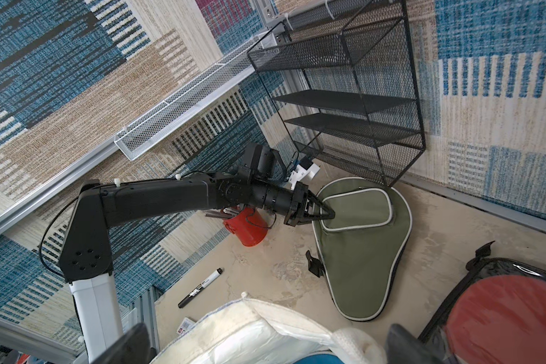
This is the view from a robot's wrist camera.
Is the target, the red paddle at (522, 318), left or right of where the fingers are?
Right.
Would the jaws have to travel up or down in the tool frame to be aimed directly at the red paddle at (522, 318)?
Down.
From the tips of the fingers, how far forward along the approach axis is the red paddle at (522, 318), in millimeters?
About 161 millimetres.
